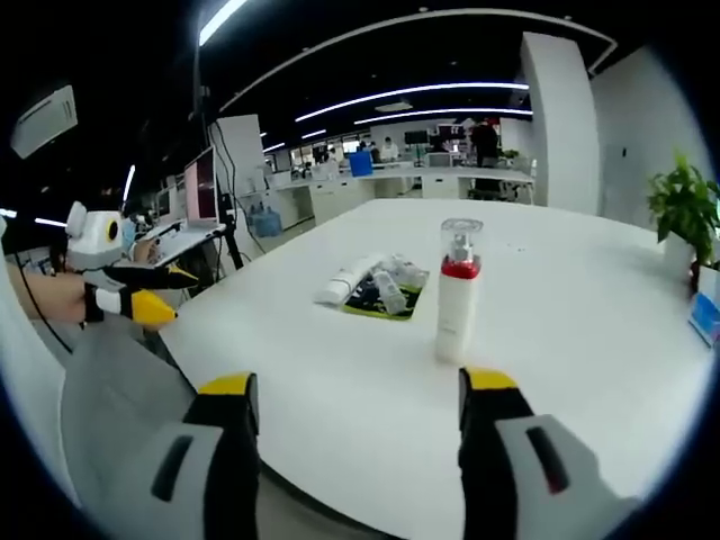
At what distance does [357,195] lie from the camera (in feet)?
8.917

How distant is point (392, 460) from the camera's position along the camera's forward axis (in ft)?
0.526

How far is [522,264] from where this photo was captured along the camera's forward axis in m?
0.420

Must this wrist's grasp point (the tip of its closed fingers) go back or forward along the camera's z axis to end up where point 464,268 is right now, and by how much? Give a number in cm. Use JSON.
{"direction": "forward", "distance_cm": 7.5}

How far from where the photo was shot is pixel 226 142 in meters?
3.565

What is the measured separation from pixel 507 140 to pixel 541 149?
3278 millimetres

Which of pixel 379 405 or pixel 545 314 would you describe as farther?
pixel 545 314

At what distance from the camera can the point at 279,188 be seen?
3.350 metres

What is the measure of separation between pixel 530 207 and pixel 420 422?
1.038 metres

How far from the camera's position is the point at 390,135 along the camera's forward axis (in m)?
5.268

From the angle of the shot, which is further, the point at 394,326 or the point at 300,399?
the point at 394,326

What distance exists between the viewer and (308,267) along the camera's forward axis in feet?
1.871

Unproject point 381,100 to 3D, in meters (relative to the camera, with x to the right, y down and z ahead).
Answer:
(0.575, -4.057, 4.628)

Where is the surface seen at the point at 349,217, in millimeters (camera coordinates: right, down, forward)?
(-36, -210, 957)

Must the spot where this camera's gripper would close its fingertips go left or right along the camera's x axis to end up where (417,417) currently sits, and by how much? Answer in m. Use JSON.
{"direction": "right", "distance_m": 0.049}

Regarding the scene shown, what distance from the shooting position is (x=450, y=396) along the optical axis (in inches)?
8.40

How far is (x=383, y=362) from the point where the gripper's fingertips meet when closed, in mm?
163

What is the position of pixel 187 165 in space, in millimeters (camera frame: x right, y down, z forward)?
(-650, -392, 661)

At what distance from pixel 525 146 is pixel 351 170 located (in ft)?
14.155

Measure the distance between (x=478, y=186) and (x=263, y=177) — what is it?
344.0cm

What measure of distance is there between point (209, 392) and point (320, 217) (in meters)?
3.183

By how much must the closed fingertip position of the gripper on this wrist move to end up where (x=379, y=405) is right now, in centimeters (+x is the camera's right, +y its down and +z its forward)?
(1.2, 9.1, 9.3)

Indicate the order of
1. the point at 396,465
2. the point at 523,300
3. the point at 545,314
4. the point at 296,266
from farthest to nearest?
the point at 296,266
the point at 523,300
the point at 545,314
the point at 396,465

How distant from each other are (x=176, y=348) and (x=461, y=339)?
477 millimetres

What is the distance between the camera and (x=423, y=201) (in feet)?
3.482

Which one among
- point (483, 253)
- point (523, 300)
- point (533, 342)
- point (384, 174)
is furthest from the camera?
point (384, 174)

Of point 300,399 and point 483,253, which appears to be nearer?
point 300,399
